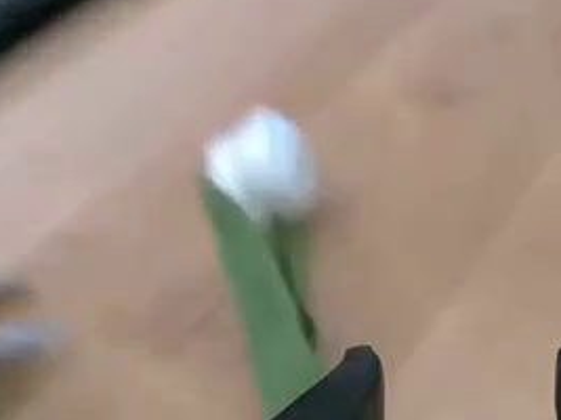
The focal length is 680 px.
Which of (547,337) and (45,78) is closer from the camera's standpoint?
(547,337)

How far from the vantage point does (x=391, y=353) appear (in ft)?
0.665

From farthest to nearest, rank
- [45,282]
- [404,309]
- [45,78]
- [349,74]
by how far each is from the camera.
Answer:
[45,78] → [349,74] → [45,282] → [404,309]

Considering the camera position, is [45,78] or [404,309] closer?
[404,309]

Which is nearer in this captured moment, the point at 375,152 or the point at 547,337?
the point at 547,337

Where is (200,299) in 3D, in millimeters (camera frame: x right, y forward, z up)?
(-26, 234, -30)

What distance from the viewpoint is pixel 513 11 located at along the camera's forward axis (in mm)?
314

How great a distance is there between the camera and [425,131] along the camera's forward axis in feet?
0.883

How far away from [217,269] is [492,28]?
0.172m

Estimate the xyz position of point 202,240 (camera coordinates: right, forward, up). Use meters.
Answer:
(-0.027, 0.253, -0.011)

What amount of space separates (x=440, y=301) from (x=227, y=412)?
0.241 feet

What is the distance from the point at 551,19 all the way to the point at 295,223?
166 millimetres

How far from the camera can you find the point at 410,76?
11.61 inches

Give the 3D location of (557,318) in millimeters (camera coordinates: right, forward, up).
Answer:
(85, 197, -33)

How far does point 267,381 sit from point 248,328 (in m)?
0.016

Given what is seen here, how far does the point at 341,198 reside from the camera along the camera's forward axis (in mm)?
253

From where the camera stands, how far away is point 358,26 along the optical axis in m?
0.329

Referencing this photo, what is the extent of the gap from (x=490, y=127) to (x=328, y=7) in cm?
12.1

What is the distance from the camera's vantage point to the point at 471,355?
19.6 centimetres

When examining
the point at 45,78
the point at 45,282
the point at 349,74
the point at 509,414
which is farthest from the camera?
the point at 45,78

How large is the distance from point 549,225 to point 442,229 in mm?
37

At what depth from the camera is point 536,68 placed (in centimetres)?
28.3

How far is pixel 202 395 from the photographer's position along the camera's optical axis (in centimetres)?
20.8
